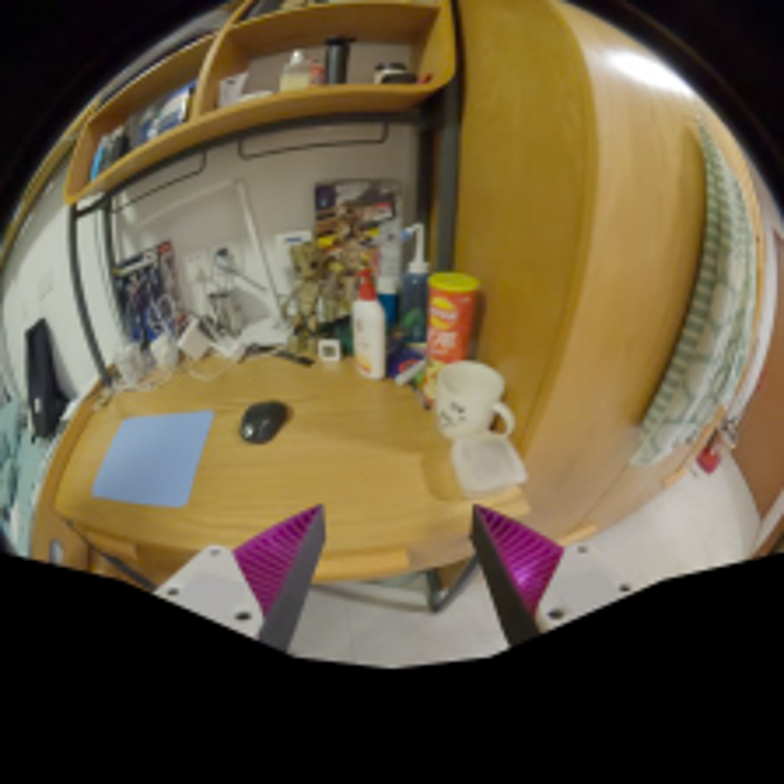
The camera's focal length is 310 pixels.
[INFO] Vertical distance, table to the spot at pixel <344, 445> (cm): 0.0
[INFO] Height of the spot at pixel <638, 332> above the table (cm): 22.2
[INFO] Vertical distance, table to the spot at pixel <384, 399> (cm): 0.0
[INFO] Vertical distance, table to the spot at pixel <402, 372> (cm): 2.1
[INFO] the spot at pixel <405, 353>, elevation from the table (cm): 3.2
